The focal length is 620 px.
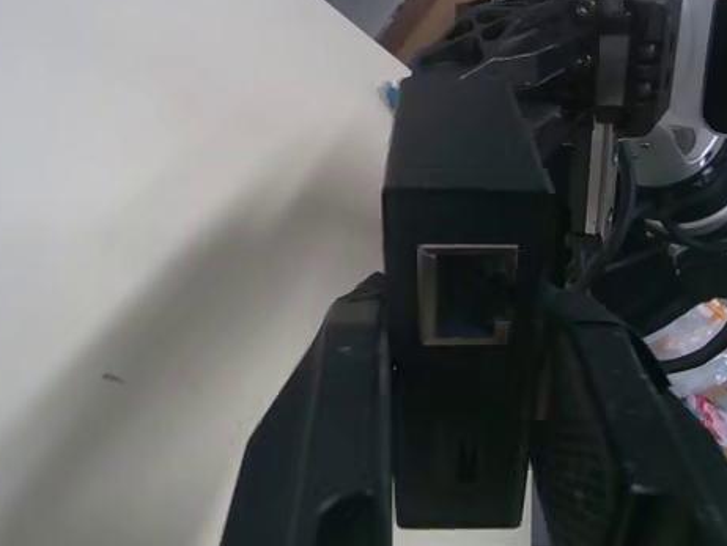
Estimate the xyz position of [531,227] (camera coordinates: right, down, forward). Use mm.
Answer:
(20, -5, 71)

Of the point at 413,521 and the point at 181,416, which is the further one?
the point at 181,416

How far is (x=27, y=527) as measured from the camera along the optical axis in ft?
0.481

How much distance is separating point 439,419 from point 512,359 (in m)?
0.013

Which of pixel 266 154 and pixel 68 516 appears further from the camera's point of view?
pixel 266 154

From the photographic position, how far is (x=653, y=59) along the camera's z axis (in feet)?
0.497

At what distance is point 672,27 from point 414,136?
10.7 centimetres

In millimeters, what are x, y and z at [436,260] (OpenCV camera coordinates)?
(9, -2, 73)

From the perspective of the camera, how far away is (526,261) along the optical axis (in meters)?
0.073

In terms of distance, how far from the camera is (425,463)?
0.088 meters

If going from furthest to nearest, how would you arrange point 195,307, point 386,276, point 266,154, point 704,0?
1. point 266,154
2. point 195,307
3. point 704,0
4. point 386,276

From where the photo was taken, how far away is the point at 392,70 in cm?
63.3

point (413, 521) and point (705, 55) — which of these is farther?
point (705, 55)

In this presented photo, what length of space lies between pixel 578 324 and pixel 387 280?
0.024 meters

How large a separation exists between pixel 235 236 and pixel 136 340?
0.082m

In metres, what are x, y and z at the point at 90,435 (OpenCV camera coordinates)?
(-0.072, 0.043, 0.170)

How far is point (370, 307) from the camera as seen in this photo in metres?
0.086

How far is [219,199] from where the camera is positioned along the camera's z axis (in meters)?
0.286

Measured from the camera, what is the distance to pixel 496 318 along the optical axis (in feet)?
0.252

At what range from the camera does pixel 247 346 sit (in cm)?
23.1

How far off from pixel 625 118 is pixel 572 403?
0.384ft

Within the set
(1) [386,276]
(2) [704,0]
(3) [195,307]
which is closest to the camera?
(1) [386,276]

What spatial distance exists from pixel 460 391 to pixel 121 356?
14.2 cm
